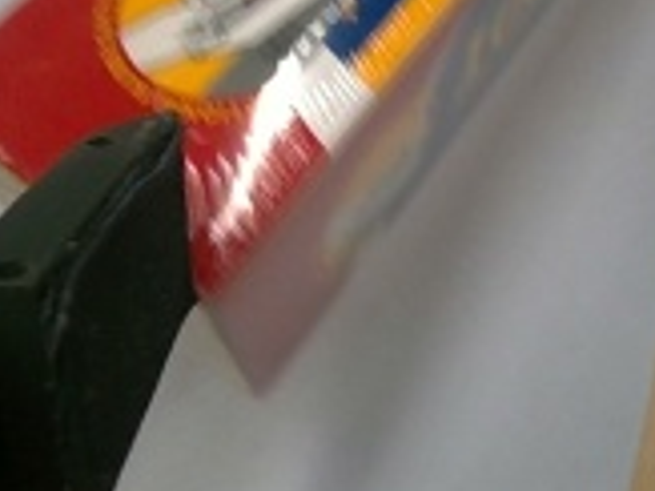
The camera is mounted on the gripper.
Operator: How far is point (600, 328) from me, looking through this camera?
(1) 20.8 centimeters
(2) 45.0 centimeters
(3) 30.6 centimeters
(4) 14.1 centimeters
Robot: 1
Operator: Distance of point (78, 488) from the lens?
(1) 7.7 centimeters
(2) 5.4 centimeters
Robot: 1
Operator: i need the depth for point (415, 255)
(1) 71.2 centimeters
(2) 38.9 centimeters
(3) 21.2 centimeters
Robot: 3
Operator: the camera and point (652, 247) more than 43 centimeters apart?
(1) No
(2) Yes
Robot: 1
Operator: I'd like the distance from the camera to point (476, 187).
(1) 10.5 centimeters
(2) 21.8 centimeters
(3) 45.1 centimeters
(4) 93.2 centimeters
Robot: 2
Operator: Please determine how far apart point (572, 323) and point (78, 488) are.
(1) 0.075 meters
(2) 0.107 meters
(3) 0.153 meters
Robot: 3
